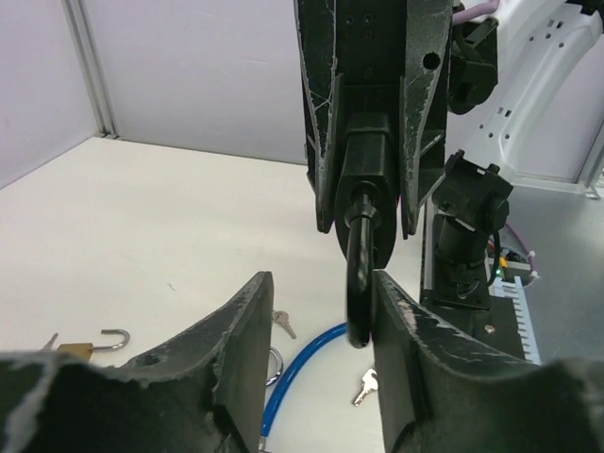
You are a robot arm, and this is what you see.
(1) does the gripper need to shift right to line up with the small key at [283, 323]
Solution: No
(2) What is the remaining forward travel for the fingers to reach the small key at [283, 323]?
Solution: Measured along the approach axis, the fingertips are short of the small key at [283, 323] by 5.3 in.
